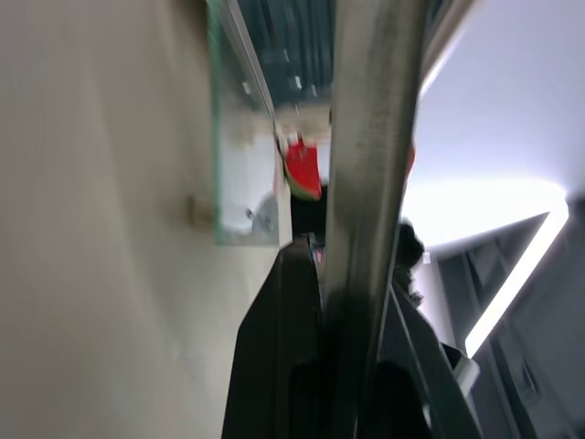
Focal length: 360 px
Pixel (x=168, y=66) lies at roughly 16 cm from the camera.
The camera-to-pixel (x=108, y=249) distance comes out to 12 cm.
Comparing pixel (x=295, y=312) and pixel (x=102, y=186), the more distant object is pixel (x=102, y=186).
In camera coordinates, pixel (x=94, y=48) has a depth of 12 cm.
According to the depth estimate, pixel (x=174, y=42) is 17 cm from the camera.
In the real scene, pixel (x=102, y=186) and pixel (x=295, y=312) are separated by 9 cm, point to point.
